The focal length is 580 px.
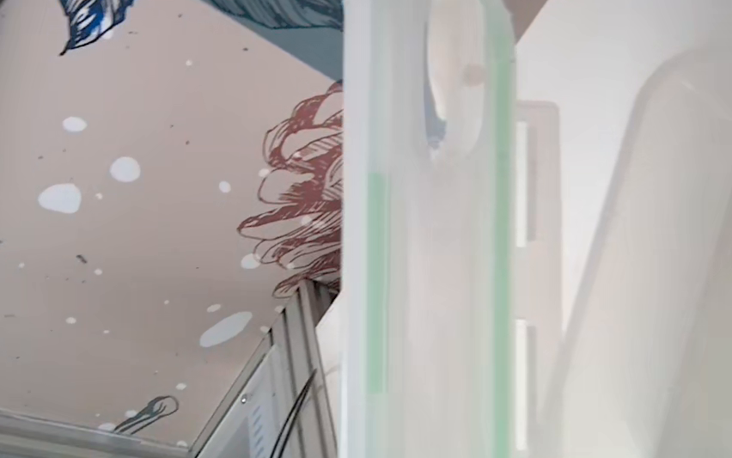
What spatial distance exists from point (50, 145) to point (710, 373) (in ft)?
1.59

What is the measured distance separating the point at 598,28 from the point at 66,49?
1.241ft

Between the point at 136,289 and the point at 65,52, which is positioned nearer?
the point at 65,52

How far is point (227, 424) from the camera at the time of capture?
641mm

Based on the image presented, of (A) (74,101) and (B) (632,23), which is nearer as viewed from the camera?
(B) (632,23)

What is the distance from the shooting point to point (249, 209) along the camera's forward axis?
1.799ft

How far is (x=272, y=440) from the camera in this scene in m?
0.53

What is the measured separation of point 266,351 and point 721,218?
18.62 inches

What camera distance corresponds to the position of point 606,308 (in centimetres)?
28.1

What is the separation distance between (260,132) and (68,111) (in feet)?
0.51

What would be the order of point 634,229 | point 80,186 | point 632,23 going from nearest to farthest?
point 634,229, point 632,23, point 80,186

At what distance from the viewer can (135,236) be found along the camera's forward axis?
544 mm

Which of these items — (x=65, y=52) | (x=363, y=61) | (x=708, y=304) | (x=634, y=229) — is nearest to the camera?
(x=363, y=61)

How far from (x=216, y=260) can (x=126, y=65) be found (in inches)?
7.79

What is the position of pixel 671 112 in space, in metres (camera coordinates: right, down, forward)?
(0.150, -0.053, 0.290)

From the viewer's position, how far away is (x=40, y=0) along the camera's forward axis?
416 mm

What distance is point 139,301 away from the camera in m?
0.59

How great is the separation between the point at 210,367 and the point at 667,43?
1.786 ft

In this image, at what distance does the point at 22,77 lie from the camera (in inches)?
17.50

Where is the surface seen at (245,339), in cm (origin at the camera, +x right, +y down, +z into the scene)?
(-13.7, 11.7, 64.6)

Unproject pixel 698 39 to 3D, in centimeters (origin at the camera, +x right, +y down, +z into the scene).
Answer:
(16.3, -8.7, 29.3)

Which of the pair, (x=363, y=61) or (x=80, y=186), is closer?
(x=363, y=61)

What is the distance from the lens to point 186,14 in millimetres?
440
